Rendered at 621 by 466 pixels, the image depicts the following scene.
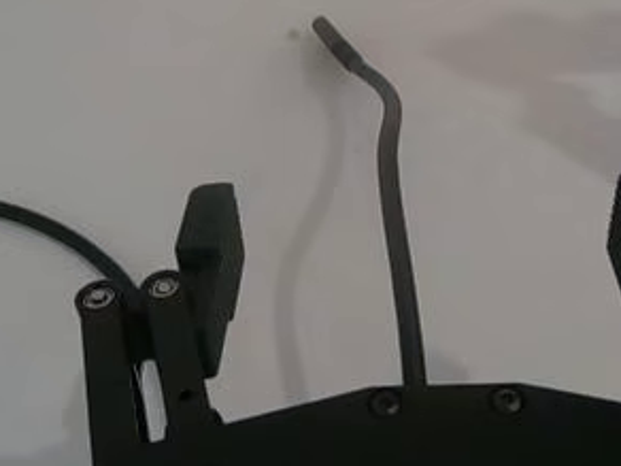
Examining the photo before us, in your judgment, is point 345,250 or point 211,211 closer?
point 211,211

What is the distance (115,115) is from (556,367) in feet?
0.677

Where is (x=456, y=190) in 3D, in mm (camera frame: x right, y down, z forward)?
(54, -16, 308)

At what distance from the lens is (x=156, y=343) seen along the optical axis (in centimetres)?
15.0

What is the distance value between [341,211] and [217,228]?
151 millimetres

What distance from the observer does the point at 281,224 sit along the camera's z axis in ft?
1.025

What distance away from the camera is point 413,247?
0.299m

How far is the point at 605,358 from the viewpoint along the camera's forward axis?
0.864 ft

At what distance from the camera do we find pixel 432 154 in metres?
0.320

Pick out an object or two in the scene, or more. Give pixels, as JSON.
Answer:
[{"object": "cable", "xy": [394, 156]}]

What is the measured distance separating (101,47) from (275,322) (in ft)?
0.565

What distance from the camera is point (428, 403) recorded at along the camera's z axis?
118 millimetres

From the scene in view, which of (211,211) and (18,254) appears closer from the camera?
(211,211)

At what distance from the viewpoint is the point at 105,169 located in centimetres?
33.9

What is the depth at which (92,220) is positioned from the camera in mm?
322

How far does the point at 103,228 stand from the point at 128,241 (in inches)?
0.49

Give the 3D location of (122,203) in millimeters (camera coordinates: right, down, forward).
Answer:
(-70, -12, 327)
